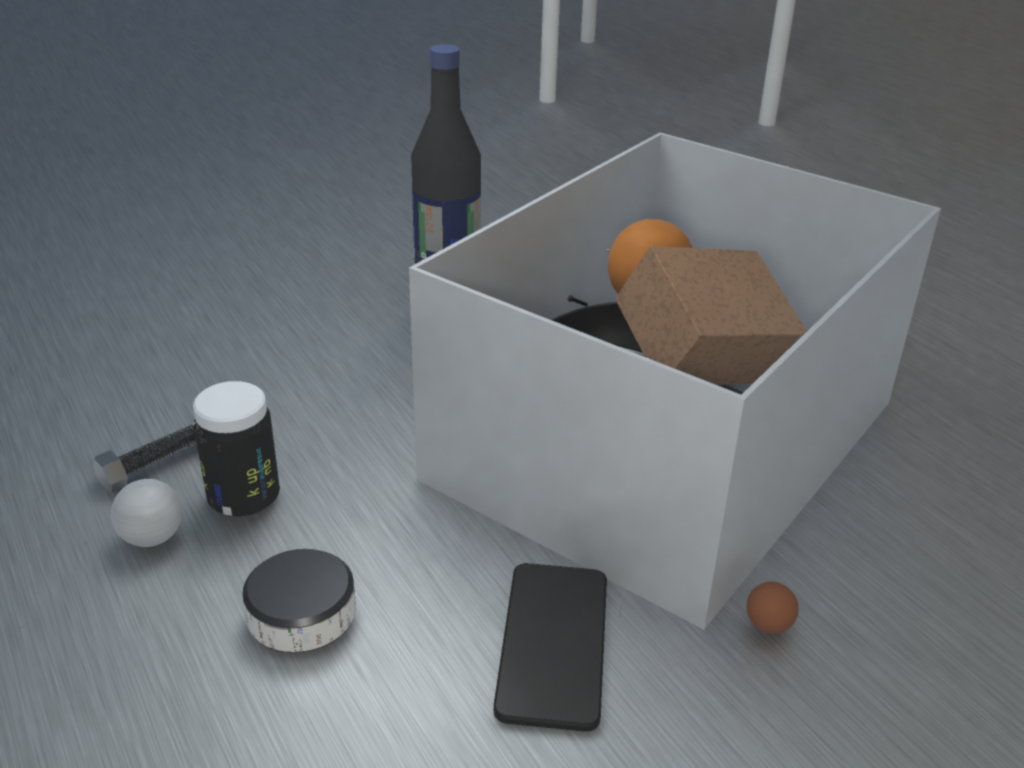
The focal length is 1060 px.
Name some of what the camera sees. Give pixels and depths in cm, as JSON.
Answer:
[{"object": "jar", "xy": [236, 448], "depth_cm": 88.7}, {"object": "can", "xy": [299, 600], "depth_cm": 80.4}]

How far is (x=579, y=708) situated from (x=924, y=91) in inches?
62.50

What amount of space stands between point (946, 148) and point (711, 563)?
1.187 m

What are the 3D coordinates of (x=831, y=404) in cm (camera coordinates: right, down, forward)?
(27.4, 1.8, 91.0)

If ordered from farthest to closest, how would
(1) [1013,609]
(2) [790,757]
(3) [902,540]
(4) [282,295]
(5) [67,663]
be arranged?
1. (4) [282,295]
2. (3) [902,540]
3. (1) [1013,609]
4. (5) [67,663]
5. (2) [790,757]

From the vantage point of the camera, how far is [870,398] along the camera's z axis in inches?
40.36

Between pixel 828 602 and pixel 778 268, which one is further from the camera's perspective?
pixel 778 268

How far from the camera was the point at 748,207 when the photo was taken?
3.602ft

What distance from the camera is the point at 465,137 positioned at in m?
1.123

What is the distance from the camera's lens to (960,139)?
5.737ft

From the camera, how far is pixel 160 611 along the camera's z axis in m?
0.838

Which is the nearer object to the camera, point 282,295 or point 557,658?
point 557,658

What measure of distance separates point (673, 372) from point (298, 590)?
330mm

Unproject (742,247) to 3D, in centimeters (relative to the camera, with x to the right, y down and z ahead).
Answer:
(24.4, -14.5, 112.3)

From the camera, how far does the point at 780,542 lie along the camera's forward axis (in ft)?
3.023

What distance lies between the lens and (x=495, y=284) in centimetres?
96.5

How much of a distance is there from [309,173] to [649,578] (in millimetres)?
954

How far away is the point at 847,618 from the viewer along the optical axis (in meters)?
0.848
